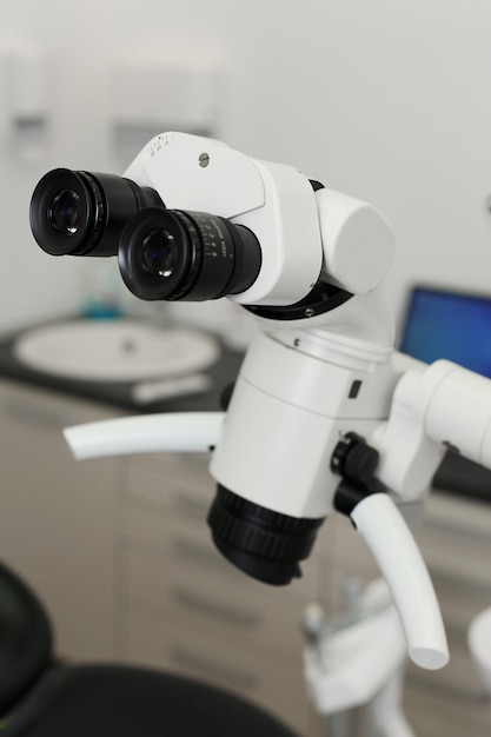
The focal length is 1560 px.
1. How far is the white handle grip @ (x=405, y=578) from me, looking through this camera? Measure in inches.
Roughly 35.2 inches
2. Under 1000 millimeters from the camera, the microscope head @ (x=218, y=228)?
Yes
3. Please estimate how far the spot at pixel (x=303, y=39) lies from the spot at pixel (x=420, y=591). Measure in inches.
Roughly 14.6 inches
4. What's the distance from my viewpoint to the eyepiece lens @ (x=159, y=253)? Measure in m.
Roughly 0.833 meters
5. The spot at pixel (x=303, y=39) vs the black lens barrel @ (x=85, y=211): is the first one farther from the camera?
Yes
